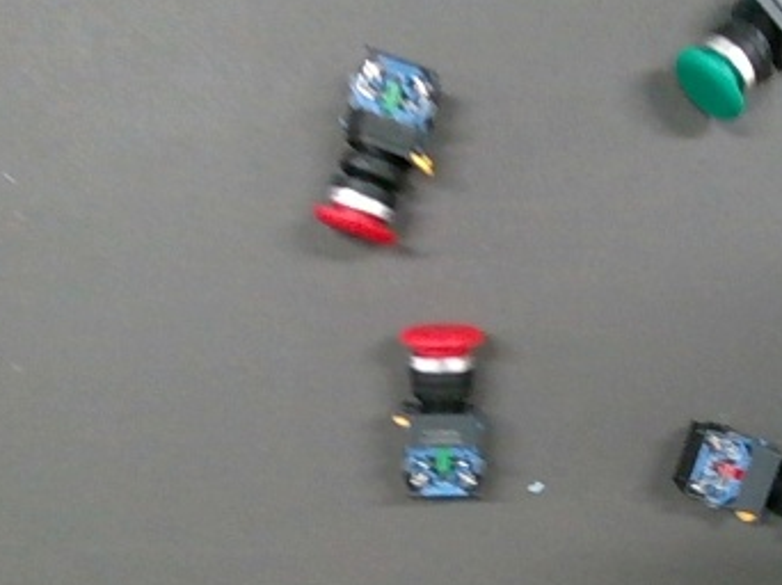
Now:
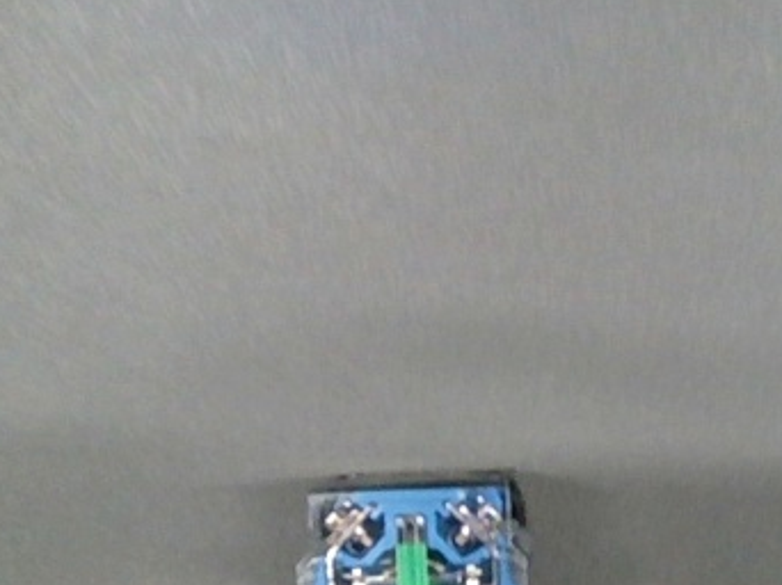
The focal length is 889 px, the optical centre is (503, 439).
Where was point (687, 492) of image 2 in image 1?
[475, 37]
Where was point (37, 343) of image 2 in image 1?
out of view
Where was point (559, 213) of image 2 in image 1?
out of view
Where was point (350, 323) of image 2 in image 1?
out of view
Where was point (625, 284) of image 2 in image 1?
out of view
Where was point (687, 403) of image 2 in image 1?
out of view
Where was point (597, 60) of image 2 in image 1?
out of view
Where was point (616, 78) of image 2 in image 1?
out of view
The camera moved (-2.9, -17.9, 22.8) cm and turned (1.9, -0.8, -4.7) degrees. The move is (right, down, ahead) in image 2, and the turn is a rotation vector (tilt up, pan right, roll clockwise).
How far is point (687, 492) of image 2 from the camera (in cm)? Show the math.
Same point in image 1: (475, 37)
Lens distortion: small
Without the rotation = (475, 37) rotated by (-1.9, 0.8, 4.7) degrees = (519, 72)
Disparity in y = 72 - 492 = -420 px
Pixels from centre = 72 - 439 = -367 px
Depth = (focal length * move down - pixels from centre * move ahead) / disparity = (889 * (-17.9) - (-367) * 22.8) / (-420) = (-15913.1 - (-8367.6)) / (-420) = -7545.5 / (-420) = 18.0 cm
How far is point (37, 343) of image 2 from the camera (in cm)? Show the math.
Same point in image 1: out of view, so can't triangulate
Estimated depth: about 16.8 cm
